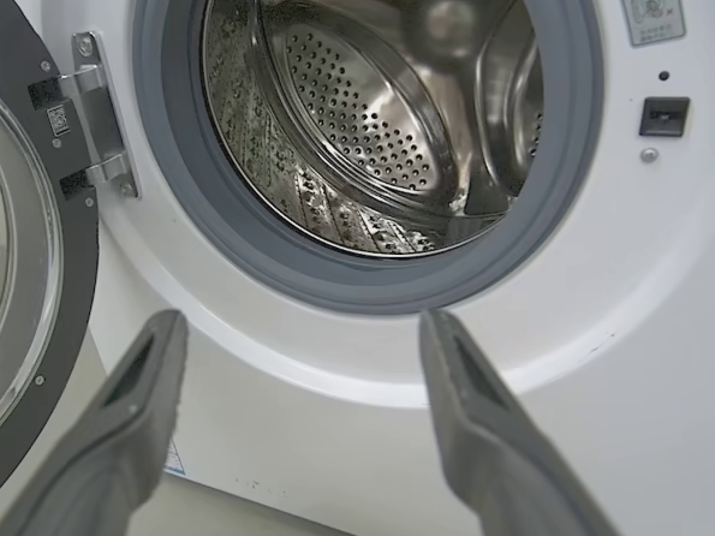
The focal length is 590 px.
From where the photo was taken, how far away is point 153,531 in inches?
26.99

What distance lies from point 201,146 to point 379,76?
0.339 metres

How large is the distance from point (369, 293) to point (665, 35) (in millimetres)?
259

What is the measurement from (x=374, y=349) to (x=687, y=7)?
31.4 cm

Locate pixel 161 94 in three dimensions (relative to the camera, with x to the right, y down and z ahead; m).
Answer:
(-0.158, -0.140, 0.469)

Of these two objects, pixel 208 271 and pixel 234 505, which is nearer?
pixel 208 271

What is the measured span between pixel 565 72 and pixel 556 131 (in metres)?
0.034

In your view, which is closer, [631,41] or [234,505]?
[631,41]

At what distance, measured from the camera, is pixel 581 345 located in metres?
0.431

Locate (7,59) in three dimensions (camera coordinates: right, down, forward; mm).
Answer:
(-256, -153, 413)

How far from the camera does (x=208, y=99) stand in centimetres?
52.8

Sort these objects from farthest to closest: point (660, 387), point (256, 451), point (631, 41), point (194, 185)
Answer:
1. point (256, 451)
2. point (194, 185)
3. point (660, 387)
4. point (631, 41)

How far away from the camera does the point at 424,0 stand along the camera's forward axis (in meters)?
0.730

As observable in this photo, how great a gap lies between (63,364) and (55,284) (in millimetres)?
72

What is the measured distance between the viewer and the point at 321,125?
2.697 ft

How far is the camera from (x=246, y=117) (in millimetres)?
764

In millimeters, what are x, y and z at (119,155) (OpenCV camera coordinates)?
(-208, -98, 502)

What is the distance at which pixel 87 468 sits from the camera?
0.074 meters

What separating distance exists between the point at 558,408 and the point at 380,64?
501 mm

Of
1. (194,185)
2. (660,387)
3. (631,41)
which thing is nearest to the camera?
(631,41)

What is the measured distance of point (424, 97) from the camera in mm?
782

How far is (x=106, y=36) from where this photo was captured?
0.461m
